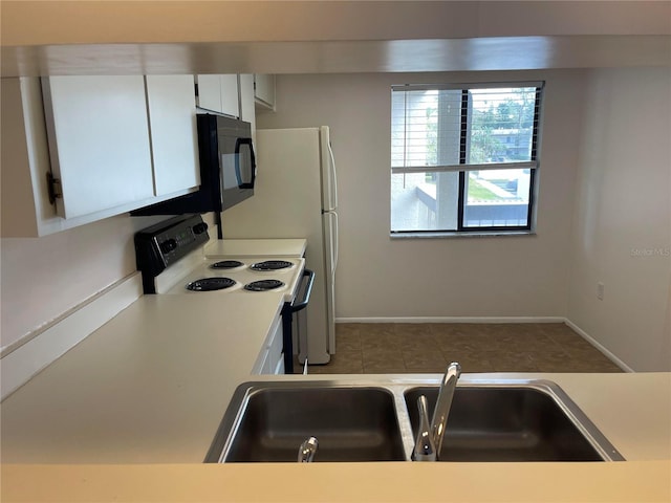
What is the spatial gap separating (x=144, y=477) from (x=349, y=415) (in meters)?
0.66

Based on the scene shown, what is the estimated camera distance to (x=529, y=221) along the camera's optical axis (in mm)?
4230

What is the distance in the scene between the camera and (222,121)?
6.83 feet

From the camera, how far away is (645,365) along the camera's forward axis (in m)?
3.16

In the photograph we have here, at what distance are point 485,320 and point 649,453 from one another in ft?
11.6

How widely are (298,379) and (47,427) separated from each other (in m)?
0.57

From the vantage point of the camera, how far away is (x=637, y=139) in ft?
10.7

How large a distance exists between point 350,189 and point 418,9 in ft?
11.9

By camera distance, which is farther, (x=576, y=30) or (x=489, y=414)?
(x=489, y=414)

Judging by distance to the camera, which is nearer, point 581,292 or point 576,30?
point 576,30

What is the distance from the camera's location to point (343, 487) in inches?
24.5

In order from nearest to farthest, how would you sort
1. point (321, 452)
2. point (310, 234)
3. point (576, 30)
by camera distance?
point (576, 30)
point (321, 452)
point (310, 234)

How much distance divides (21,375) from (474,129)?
3.69 metres

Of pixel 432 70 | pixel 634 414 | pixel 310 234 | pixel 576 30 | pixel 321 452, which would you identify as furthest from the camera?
pixel 310 234

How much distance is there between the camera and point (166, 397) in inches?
46.1

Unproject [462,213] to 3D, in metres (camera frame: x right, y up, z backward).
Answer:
(1.11, 0.33, -4.23)

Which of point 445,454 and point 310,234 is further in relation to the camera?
point 310,234

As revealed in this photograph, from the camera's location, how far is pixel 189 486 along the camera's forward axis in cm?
63

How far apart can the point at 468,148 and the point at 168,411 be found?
3.56m

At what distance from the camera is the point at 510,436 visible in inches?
48.4

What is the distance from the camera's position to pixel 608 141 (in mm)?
3580

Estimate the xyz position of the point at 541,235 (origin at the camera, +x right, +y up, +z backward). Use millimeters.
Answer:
(1772, 140, -4160)

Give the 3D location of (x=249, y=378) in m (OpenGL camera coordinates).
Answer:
(-0.23, -0.33, -1.27)
